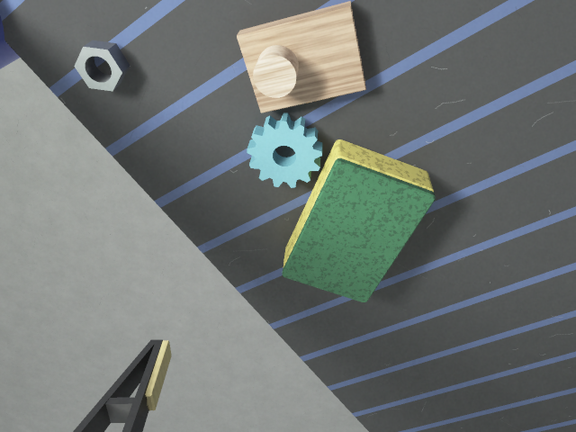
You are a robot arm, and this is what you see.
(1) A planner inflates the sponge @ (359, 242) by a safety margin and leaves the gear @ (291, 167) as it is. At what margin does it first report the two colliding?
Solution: 4 mm
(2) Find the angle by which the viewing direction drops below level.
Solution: 54 degrees
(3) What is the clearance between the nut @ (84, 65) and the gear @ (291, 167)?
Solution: 87 mm
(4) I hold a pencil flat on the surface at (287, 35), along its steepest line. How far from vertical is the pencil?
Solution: 90 degrees
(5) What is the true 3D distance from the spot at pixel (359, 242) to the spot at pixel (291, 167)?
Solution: 69 mm
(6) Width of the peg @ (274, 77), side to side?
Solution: 24 mm
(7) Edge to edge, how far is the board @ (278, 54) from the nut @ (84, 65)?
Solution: 75 mm
